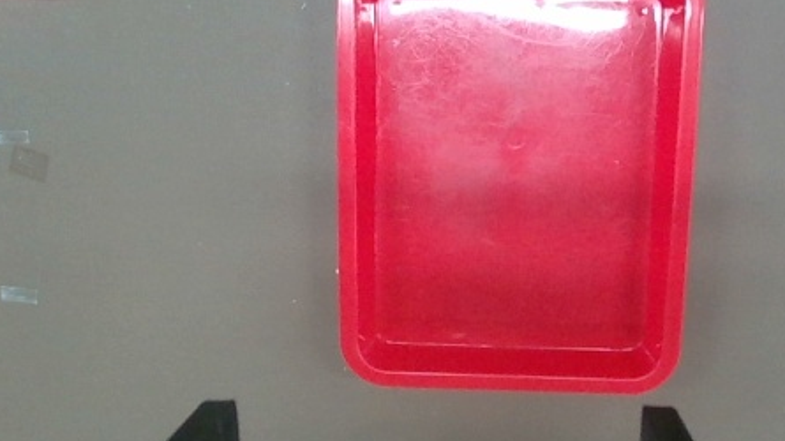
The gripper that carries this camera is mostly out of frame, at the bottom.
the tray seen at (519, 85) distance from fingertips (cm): 38.6
